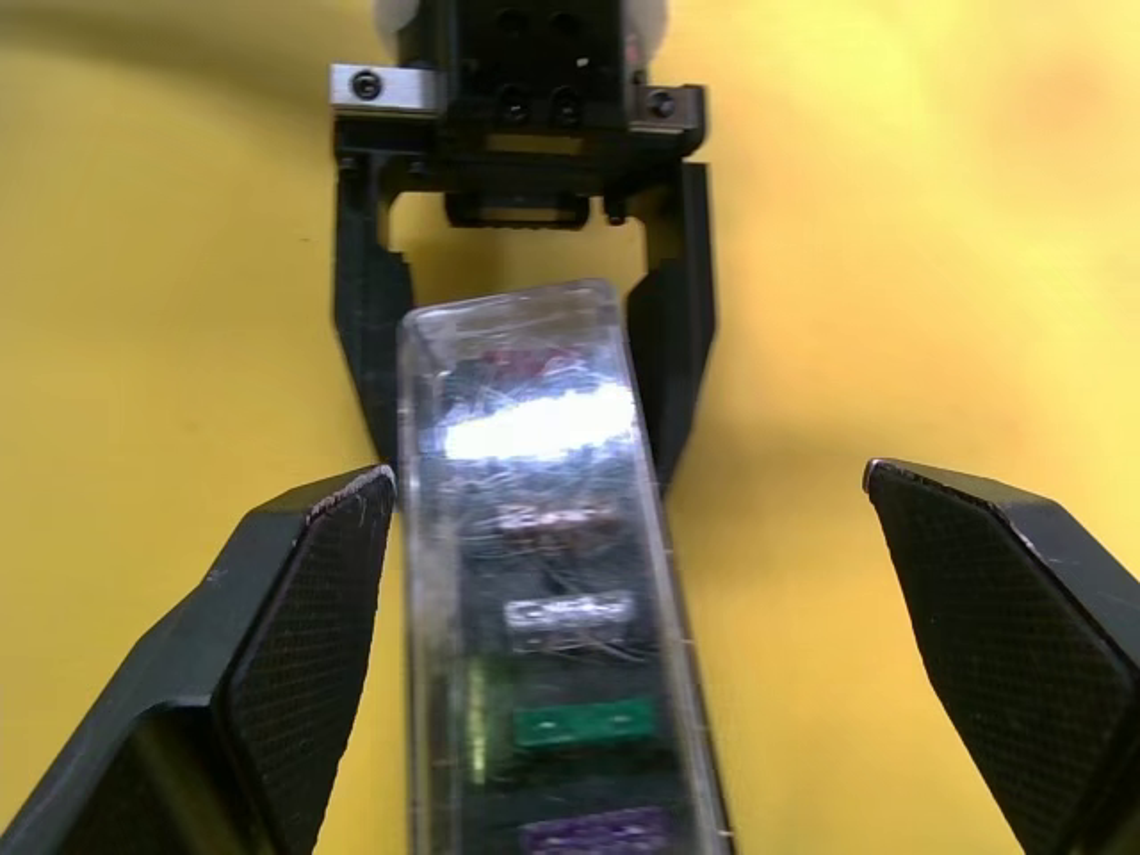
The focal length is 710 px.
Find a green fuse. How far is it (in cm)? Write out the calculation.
Pixel: (627, 720)
Opposite edges: (516, 730), (654, 717)
Apparent span = √((654 − 516)² + (730 − 717)²) = 139 px
True span ≈ 2.0 cm
Depth = focal length × true span / apparent span = 710 × 2.0 / 139 = 10.2 cm
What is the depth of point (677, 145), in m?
0.147
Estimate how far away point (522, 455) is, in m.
0.120
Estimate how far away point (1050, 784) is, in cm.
6.7
